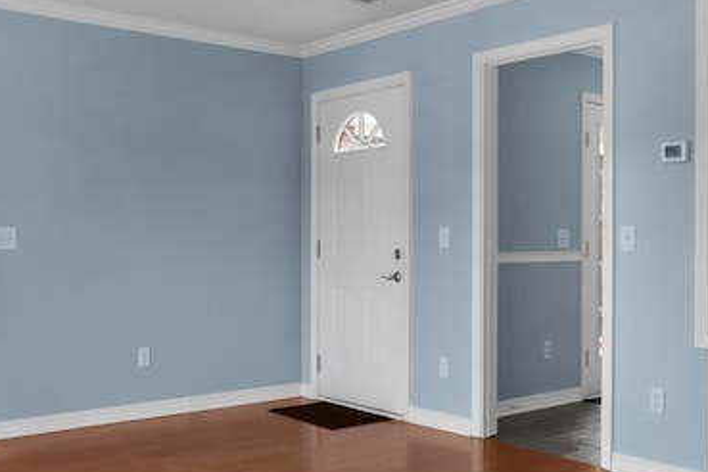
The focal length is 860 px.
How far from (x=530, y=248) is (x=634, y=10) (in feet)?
6.72

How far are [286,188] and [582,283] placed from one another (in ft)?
7.37

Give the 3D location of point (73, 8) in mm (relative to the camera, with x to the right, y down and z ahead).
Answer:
(-1693, -1387, 5396)

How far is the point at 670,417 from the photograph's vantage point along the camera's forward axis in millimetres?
3940

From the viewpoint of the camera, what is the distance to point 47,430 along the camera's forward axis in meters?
5.37

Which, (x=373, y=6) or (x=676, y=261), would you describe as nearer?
(x=676, y=261)

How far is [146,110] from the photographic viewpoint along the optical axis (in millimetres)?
5752

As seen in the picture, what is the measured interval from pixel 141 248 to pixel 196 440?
1.35m

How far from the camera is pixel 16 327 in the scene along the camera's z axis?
528 cm

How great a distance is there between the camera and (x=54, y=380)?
17.8 feet

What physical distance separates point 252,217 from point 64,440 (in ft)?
6.24

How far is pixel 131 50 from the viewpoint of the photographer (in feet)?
18.6

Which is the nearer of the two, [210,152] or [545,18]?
[545,18]

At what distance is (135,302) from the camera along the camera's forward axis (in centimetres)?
572

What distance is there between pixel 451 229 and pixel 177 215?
189 cm

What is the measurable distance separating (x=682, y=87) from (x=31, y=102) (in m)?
3.72

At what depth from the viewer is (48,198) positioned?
17.7 feet

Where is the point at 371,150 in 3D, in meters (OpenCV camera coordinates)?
(0.12, -0.57, 5.79)

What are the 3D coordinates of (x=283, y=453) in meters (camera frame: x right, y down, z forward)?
(-0.37, 1.17, 4.75)

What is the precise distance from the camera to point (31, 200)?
17.5 feet

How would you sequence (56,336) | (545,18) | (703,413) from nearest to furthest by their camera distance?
1. (703,413)
2. (545,18)
3. (56,336)

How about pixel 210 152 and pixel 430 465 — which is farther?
pixel 210 152

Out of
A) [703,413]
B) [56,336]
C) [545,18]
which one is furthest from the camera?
[56,336]
